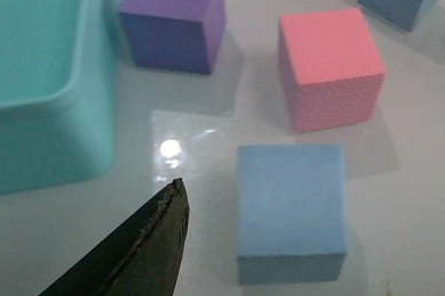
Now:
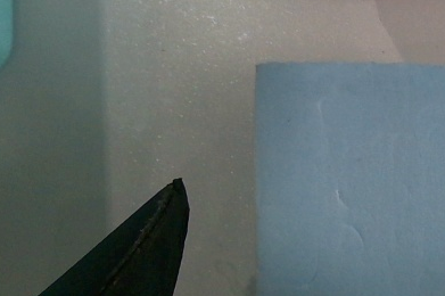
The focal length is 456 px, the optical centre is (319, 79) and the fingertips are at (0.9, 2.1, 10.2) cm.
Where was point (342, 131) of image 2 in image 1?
[269, 167]
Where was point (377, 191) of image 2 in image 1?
[282, 186]
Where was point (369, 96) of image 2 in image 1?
[279, 156]
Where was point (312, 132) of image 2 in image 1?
[259, 168]
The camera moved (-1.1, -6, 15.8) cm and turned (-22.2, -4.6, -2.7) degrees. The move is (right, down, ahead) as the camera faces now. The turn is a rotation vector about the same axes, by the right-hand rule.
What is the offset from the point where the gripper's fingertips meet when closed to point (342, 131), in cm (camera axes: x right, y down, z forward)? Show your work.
Same point in image 1: (269, 167)
Lens distortion: small
With the camera's turn undone = (269, 167) rotated by (22.2, 4.6, 2.7) degrees = (306, -14)
Shift in y = -14 - 131 = -145 px
Pixels from centre = -14 - 79 = -93 px
Depth = (focal length * move down - pixels from centre * move ahead) / shift = (456 * (-6) - (-93) * 15.8) / (-145) = (-2736 - (-1469.4)) / (-145) = -1266.6 / (-145) = 8.7 cm
Right of the camera = (x - centre x) * depth / focal length = (342 - 319) * 8.7 / 456 = 0.4 cm
Down from the camera = (y - centre y) * depth / focal length = (131 - 79) * 8.7 / 456 = 1.0 cm
Offset = (right, down, depth) - fingertips = (0.4, 1.0, 8.7) - (0.9, 2.1, 10.2) = (-0.5, -1.1, -1.5) cm
Would the fingertips close on that exact spot? maybe
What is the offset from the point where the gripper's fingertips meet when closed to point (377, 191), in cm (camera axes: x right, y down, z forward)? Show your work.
Same point in image 1: (282, 186)
Lens distortion: small
With the camera's turn undone = (282, 186) rotated by (22.2, 4.6, 2.7) degrees = (319, 6)
Shift in y = 6 - 191 = -185 px
Pixels from centre = 6 - 79 = -73 px
Depth = (focal length * move down - pixels from centre * move ahead) / shift = (456 * (-6) - (-73) * 15.8) / (-185) = (-2736 - (-1153.4)) / (-185) = -1582.6 / (-185) = 8.6 cm
Right of the camera = (x - centre x) * depth / focal length = (377 - 319) * 8.6 / 456 = 1.1 cm
Down from the camera = (y - centre y) * depth / focal length = (191 - 79) * 8.6 / 456 = 2.1 cm
Offset = (right, down, depth) - fingertips = (1.1, 2.1, 8.6) - (0.9, 2.1, 10.2) = (0.2, 0.0, -1.6) cm
Would the fingertips close on that exact spot? yes
